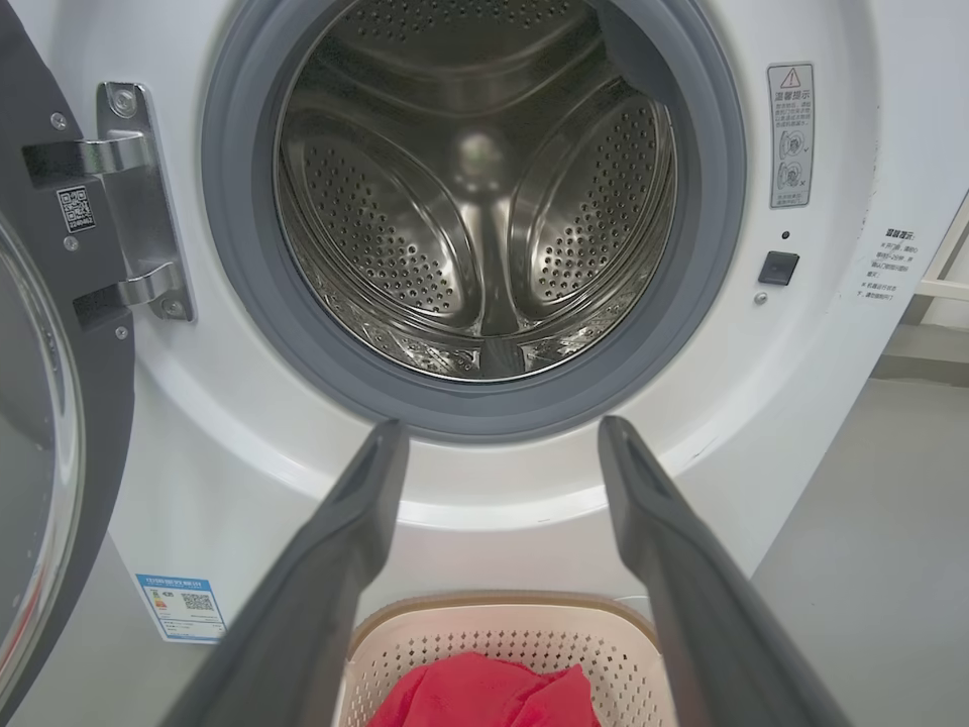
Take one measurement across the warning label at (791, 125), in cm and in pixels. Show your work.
Physical size ≈ 8.5 cm
Opposite edges: (790, 65), (794, 206)
Apparent size = √((794 - 790)² + (206 - 65)²) = 141 px
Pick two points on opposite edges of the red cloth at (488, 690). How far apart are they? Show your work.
Physical size ≈ 17.4 cm
Opposite edges: (392, 690), (590, 690)
Apparent size = 590 - 392 = 198 px
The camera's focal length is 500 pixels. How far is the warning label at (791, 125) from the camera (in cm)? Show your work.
Depth = focal length × physical size / apparent size = 500 × 8.5 / 141 = 30.1 cm
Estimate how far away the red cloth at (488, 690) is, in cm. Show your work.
Depth = focal length × physical size / apparent size = 500 × 17.4 / 198 = 43.9 cm
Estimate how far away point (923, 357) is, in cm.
127.9
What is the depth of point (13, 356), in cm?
18.1
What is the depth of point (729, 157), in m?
0.307
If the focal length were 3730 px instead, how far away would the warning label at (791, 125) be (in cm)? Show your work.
Depth = focal length × physical size / apparent size = 3730 × 8.5 / 141 = 224.9 cm
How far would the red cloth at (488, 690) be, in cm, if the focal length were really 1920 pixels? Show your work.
Depth = focal length × physical size / apparent size = 1920 × 17.4 / 198 = 168.7 cm
